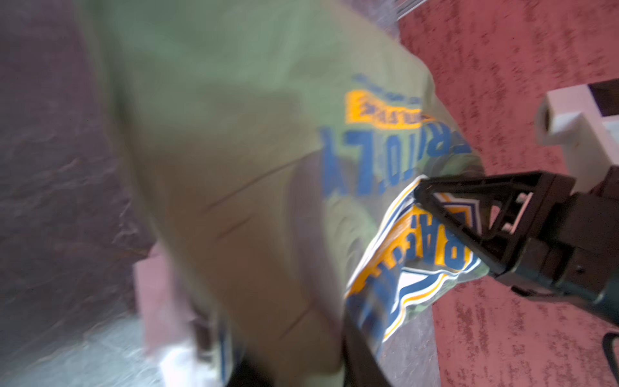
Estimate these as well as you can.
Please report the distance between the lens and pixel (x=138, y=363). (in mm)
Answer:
109 mm
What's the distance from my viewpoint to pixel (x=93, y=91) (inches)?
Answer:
4 in
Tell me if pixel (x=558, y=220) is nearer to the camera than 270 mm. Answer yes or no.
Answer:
yes
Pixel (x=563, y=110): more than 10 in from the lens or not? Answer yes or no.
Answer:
no
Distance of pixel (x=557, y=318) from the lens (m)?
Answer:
0.31 m
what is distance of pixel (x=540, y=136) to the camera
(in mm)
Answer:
177 mm
